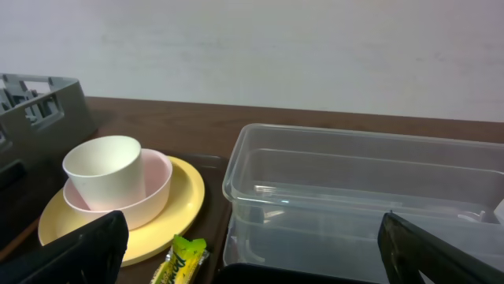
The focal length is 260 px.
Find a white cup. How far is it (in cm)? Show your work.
Location: (102, 164)
Edge pixels: (100, 138), (107, 209)
Apparent size = sqrt((107 - 100)^2 + (209 - 138)^2) = 71 px
Actual size ≈ 8.0 cm
Distance = focal length * actual size / apparent size = 260 * 8.0 / 71 = 29.3 cm
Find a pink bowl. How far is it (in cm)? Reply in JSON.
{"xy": [140, 212], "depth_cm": 28.0}
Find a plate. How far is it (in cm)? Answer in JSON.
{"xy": [151, 237], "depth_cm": 28.4}
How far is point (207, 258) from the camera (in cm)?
25.6
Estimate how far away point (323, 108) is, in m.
0.604
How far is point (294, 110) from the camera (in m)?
0.605
